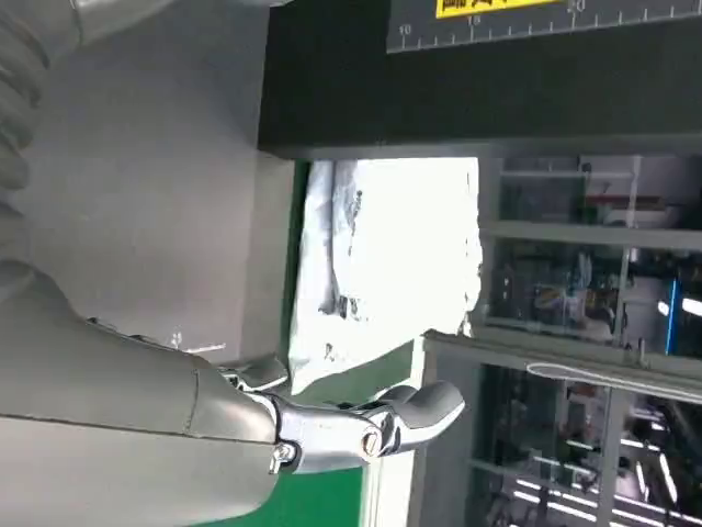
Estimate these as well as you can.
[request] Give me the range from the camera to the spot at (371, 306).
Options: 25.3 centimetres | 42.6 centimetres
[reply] 42.6 centimetres
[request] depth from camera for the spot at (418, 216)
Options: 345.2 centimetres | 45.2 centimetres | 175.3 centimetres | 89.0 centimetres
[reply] 45.2 centimetres
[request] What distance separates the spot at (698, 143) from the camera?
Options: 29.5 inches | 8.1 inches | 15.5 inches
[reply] 8.1 inches
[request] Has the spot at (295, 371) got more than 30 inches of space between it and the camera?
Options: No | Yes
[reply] No
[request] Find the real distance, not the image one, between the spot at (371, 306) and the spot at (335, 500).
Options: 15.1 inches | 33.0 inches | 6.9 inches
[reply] 15.1 inches
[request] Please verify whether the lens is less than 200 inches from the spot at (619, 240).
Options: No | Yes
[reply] Yes
